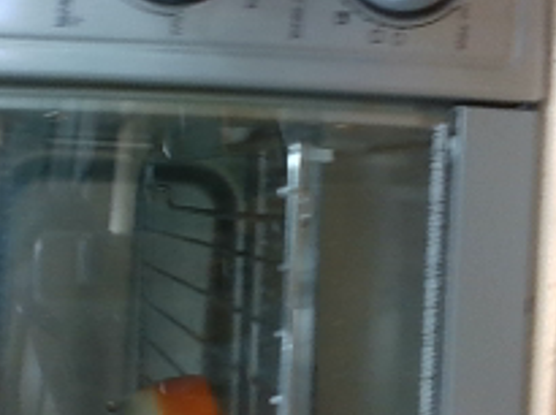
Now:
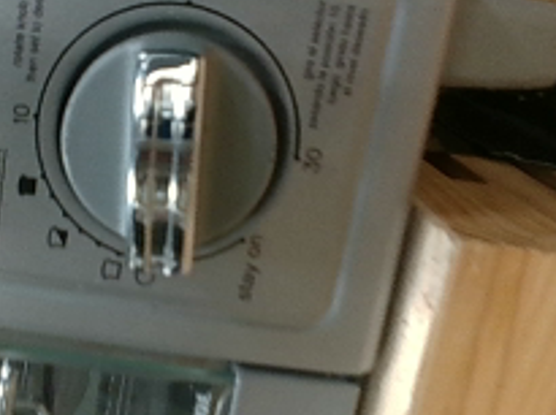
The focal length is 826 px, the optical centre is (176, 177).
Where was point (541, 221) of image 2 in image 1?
out of view
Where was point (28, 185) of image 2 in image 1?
out of view
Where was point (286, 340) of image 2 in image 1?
[490, 75]
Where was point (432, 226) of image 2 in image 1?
out of view
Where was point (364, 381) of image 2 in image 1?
[538, 108]
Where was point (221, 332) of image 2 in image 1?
[449, 74]
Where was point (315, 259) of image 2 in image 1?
[501, 17]
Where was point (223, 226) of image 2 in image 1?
out of view
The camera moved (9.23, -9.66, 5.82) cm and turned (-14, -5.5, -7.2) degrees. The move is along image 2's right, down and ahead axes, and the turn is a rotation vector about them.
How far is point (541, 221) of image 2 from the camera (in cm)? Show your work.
In image 1: out of view, so can't triangulate
Estimated depth ~ 15.5 cm
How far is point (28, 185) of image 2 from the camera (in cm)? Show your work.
In image 1: out of view, so can't triangulate
Estimated depth ~ 13.8 cm
